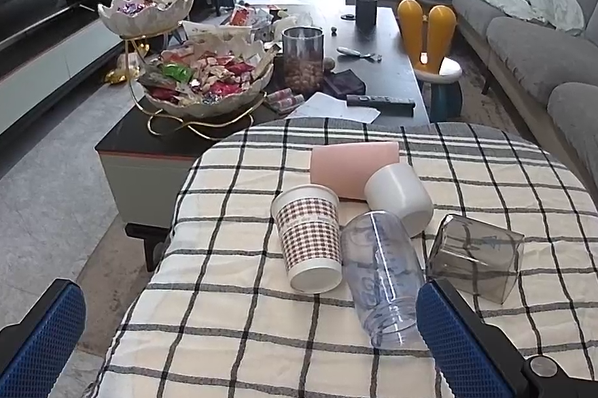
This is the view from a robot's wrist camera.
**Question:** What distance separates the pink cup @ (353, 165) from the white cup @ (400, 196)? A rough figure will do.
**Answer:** 3 in

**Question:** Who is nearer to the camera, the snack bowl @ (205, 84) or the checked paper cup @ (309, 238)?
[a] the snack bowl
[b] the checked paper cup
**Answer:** b

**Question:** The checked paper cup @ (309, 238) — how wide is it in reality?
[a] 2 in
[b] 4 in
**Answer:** a

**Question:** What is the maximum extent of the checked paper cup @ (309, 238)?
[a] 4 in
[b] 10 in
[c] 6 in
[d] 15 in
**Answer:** a

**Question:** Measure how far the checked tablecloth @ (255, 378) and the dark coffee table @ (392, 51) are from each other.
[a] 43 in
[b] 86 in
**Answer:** a

